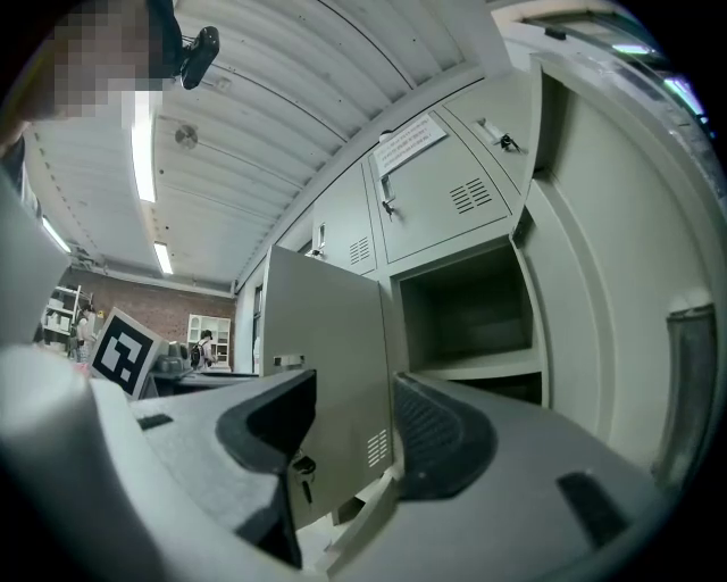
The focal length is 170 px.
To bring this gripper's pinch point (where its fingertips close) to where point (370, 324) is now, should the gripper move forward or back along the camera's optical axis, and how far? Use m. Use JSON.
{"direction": "forward", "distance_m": 0.227}

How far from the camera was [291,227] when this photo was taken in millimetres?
2038

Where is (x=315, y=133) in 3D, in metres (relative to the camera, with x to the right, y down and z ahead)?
(-0.339, -1.370, 1.178)

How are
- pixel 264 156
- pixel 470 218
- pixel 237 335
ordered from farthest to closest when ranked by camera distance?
pixel 237 335 > pixel 264 156 > pixel 470 218

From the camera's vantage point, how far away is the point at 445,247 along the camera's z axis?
0.960ft

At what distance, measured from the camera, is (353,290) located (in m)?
0.315

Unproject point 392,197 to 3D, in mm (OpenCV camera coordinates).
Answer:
(98, -238, 404)

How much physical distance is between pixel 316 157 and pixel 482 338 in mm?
1900

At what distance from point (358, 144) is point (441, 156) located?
1.242 metres

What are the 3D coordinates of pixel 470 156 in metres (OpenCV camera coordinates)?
(0.245, -0.281, 0.266)

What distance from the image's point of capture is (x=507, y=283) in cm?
47.5

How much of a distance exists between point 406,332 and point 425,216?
24.9 centimetres

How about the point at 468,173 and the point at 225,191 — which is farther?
the point at 225,191

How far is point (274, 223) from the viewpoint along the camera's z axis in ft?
7.293

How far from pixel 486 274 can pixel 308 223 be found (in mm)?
1884

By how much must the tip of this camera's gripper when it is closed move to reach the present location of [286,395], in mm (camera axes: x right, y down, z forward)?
(-23, -6, -39)

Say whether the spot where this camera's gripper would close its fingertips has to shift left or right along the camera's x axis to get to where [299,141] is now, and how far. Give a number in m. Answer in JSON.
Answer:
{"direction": "left", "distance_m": 0.486}

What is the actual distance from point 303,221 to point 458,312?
181.6 centimetres

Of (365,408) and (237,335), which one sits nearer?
(365,408)

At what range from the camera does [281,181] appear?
1603 millimetres

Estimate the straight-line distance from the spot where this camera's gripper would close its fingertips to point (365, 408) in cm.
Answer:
22.8

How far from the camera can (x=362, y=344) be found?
0.993ft

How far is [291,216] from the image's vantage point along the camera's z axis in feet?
6.280

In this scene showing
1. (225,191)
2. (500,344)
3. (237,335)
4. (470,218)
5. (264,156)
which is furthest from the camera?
(237,335)

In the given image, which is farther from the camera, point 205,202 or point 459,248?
point 205,202

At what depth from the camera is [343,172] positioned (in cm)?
140.7

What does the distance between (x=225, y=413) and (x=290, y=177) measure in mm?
2085
